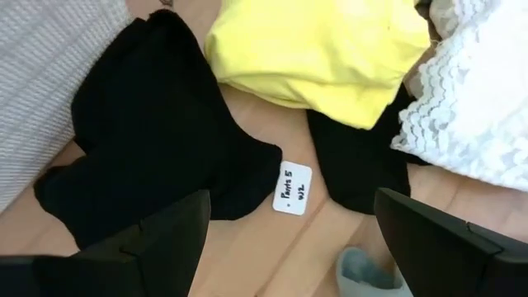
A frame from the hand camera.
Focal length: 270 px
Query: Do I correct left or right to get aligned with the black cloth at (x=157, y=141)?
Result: Left.
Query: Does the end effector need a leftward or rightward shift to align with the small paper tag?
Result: Right.
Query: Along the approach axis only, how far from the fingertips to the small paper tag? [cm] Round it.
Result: ~15 centimeters.
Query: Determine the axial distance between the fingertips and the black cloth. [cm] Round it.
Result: ~11 centimeters.
